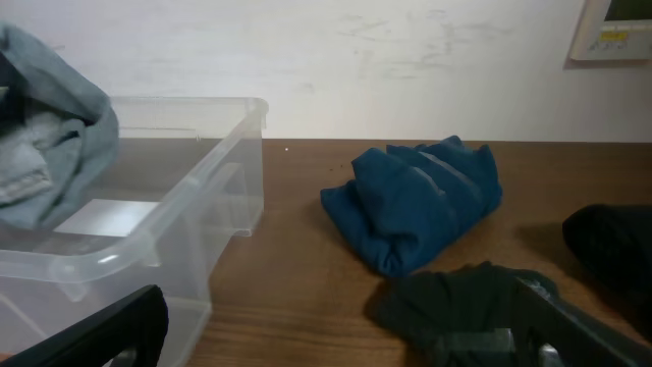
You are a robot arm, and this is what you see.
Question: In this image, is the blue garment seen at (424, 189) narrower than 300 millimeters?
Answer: Yes

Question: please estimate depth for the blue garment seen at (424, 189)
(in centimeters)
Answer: 30.6 centimeters, roughly.

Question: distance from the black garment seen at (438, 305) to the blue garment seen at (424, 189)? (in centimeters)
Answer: Roughly 10.2 centimeters.

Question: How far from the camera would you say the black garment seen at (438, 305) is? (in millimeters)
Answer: Estimated at 255 millimeters.

